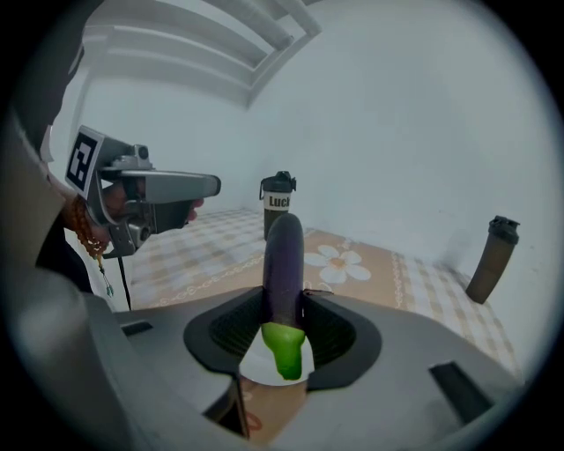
**Question:** Pixel column 315, row 162 is how far from the eggplant at column 284, row 264? Reply in plain English. Answer "n/a" if you can't see it.
**Answer:** The straight-line distance between the eggplant at column 284, row 264 and pixel column 315, row 162 is 20.5 in.

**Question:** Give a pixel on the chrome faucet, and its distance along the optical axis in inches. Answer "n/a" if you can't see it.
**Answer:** n/a

